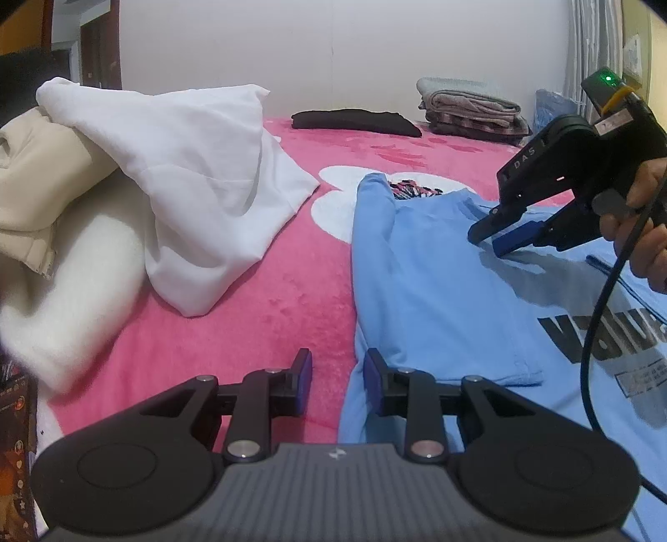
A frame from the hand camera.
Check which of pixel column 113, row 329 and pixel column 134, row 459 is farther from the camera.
Pixel column 113, row 329.
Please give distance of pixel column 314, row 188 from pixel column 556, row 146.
24.2 centimetres.
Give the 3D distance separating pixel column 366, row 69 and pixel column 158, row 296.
151.7 centimetres.
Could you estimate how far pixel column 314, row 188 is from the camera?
32.4 centimetres.
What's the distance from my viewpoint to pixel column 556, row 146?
14.2 centimetres.
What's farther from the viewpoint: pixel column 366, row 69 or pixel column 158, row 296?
Pixel column 366, row 69.
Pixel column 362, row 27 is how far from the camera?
109.9 centimetres.
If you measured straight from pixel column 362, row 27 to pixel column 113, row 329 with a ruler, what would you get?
160.2 centimetres.
